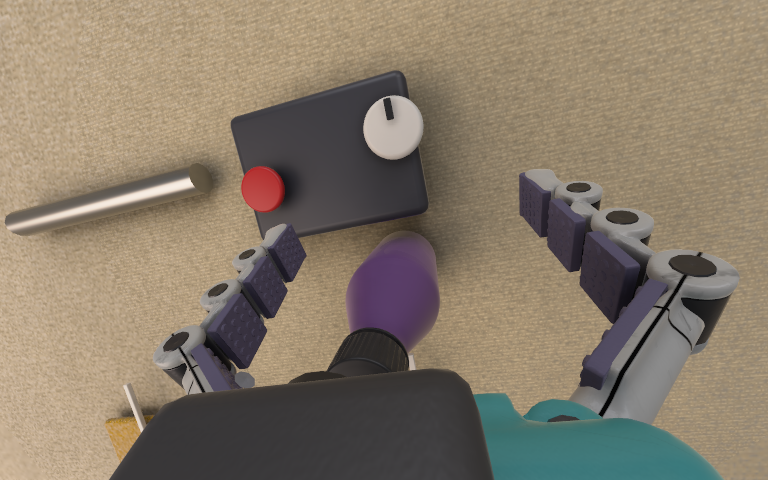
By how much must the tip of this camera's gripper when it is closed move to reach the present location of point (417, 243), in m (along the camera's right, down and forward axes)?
(0.017, 0.014, 0.078)

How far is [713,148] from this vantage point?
228 mm

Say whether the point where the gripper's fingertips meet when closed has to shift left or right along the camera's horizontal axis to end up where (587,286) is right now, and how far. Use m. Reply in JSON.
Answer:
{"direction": "right", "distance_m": 0.057}

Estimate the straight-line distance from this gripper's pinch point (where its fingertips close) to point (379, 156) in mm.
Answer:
89

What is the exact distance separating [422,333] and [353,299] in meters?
0.04

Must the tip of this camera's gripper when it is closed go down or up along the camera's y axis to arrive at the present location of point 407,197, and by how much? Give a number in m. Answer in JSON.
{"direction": "up", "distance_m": 0.022}

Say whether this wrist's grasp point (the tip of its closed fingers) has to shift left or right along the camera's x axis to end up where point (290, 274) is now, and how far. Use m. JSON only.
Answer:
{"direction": "left", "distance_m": 0.057}

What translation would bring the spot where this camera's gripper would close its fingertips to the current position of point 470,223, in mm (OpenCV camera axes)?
(72, -4, 118)

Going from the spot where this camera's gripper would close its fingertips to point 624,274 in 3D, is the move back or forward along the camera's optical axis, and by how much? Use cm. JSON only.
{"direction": "back", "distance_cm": 7.6}

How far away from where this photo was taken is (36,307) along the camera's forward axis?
36.8cm

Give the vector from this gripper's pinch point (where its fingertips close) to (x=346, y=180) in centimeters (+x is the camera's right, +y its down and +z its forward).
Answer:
(-3.9, -3.6, 7.8)

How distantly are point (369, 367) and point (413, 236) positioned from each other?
16.3 centimetres

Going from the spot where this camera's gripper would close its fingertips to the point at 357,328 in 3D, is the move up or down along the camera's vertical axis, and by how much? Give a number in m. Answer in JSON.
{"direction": "down", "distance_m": 0.052}

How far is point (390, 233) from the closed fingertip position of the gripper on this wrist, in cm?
13.1

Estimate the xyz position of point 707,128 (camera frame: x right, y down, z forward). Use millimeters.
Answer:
(257, -88, 226)

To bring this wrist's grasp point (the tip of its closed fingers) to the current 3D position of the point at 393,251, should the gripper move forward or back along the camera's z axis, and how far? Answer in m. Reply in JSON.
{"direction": "forward", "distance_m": 0.036}

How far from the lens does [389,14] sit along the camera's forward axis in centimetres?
24.5

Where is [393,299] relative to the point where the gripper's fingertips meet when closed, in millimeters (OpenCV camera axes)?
(-5, 41, -9)

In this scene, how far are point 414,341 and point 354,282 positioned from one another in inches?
1.94

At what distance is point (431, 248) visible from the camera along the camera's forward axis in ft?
0.85
